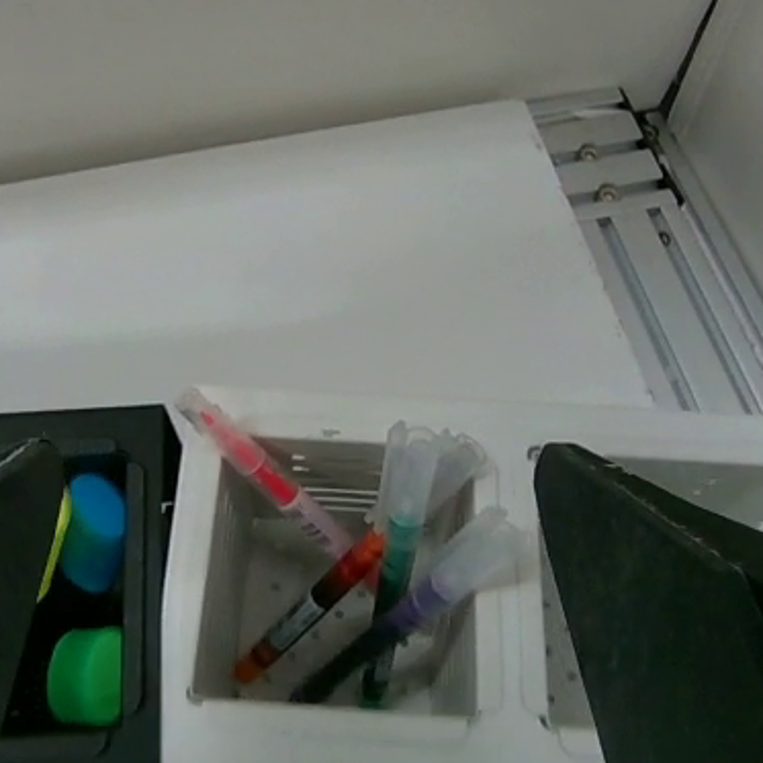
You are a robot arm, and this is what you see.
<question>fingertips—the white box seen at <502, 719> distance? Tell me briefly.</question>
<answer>From the fingertips, the distance to the white box seen at <502, 719> comes to 10.7 cm.</answer>
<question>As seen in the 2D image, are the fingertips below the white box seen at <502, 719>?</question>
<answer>No.</answer>
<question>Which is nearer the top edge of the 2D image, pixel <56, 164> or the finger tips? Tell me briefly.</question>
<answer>Pixel <56, 164> is closer to the top edge than the finger tips.</answer>
